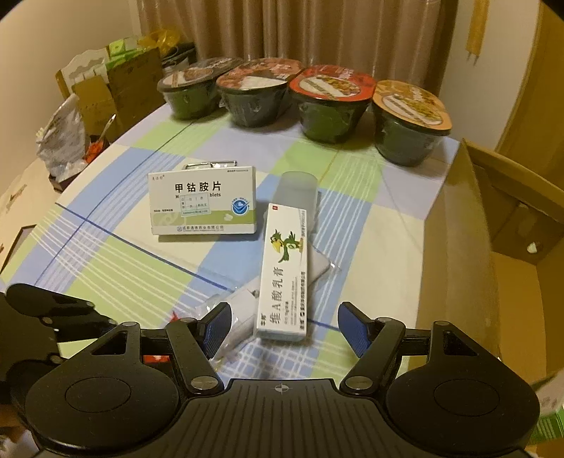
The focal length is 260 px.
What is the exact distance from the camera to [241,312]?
0.22m

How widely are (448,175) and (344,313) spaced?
213 mm

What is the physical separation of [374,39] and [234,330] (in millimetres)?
1352

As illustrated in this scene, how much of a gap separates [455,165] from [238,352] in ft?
0.90

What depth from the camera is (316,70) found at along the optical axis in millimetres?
402

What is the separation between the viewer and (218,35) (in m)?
1.12

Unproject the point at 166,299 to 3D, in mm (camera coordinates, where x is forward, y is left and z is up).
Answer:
(248, 116, -55)

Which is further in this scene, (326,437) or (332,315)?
(332,315)

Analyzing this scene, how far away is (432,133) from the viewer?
0.29 metres

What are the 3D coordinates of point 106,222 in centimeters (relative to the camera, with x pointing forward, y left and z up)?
(31.2, 24.5, 3.3)

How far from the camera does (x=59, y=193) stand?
0.78 m

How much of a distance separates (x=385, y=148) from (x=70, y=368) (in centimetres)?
42.9

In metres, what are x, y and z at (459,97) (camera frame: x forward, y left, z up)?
(0.674, -0.637, 0.527)

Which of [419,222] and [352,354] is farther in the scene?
[419,222]

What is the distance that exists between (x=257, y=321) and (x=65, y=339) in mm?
154

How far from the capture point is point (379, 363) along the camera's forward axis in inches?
2.61

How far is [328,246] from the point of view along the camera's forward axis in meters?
0.28

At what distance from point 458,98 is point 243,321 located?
40.22 inches

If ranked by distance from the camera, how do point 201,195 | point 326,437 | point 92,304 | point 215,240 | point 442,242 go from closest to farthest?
point 326,437 < point 92,304 < point 442,242 < point 201,195 < point 215,240

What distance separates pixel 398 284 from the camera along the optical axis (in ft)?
0.84

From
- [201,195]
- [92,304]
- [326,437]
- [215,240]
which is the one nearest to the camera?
[326,437]

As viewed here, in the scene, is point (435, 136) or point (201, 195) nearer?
point (201, 195)

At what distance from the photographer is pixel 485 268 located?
119 mm
